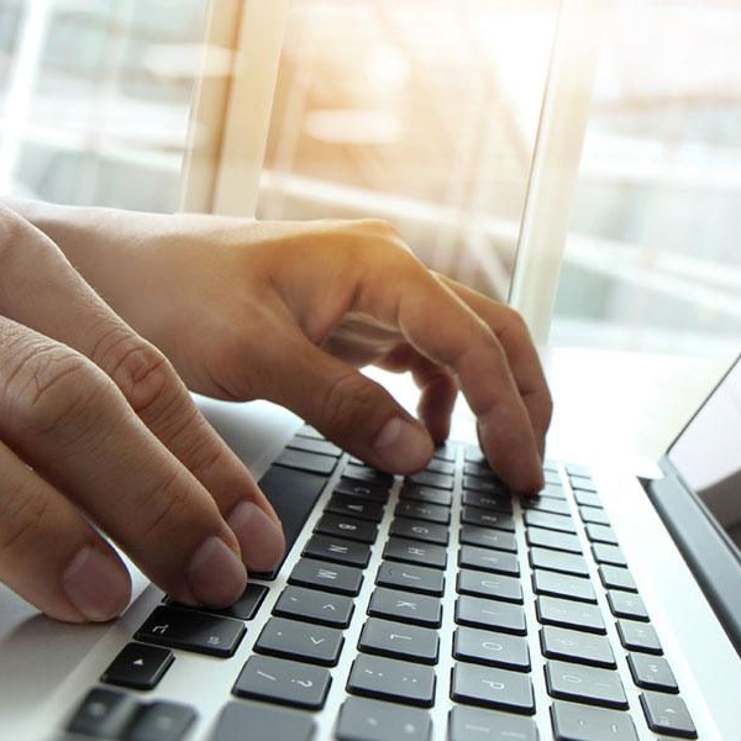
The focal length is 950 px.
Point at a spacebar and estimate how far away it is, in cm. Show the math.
Position in the image: (293, 497)
Edges: (289, 551), (290, 468)
Apparent span = √((290 − 289)² + (551 − 468)²) = 83 px
Real span ≈ 1.9 cm
Distance from the camera = focal length × real span ÷ apparent span = 950 × 1.9 ÷ 83 = 21.7 cm
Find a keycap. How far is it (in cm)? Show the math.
Position in the image: (192, 631)
Edges: (137, 629), (243, 636)
Apparent span = √((243 − 137)² + (636 − 629)²) = 106 px
Real span ≈ 1.6 cm
Distance from the camera = focal length × real span ÷ apparent span = 950 × 1.6 ÷ 106 = 14.3 cm
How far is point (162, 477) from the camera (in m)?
0.154
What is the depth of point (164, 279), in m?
0.262
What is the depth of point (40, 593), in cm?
13.8
